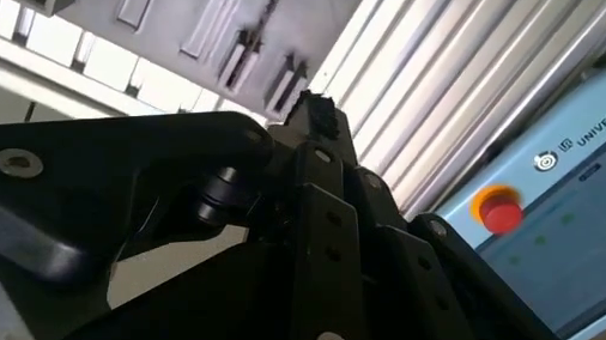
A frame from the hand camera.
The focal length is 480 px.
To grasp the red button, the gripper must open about 3 centimeters.
